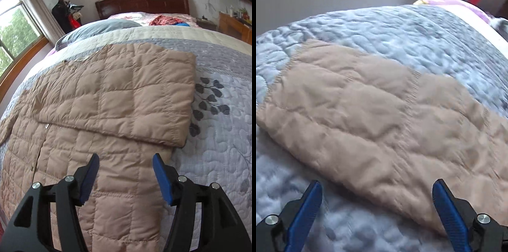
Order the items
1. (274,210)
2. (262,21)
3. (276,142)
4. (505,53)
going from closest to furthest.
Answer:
(274,210)
(276,142)
(505,53)
(262,21)

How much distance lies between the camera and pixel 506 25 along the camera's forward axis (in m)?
0.640

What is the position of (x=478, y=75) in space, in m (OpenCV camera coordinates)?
(0.155, -0.083, 0.263)

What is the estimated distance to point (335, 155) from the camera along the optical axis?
0.134m

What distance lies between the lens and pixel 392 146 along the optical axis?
0.152m

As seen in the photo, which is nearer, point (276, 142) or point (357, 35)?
point (276, 142)

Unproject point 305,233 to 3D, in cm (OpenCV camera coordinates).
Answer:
(-3.9, 5.5, 7.8)

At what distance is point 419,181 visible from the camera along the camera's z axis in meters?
0.143

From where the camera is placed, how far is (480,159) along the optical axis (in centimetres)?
18.2

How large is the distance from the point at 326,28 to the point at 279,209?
0.690 feet

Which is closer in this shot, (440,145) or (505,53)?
(440,145)

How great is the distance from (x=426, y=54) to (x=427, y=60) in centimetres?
1.5

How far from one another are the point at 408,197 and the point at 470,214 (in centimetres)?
6.6

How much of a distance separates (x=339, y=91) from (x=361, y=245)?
124 mm

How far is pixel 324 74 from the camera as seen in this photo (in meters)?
0.162

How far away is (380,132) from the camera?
0.152 m

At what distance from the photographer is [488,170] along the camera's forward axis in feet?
0.588

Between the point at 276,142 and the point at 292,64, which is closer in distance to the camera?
the point at 276,142

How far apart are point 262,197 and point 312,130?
6.4cm

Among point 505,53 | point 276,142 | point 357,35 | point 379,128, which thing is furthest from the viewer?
point 505,53

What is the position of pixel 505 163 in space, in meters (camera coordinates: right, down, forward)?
(0.157, 0.046, 0.193)

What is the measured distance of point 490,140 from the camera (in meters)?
0.202

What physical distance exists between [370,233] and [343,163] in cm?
5.6
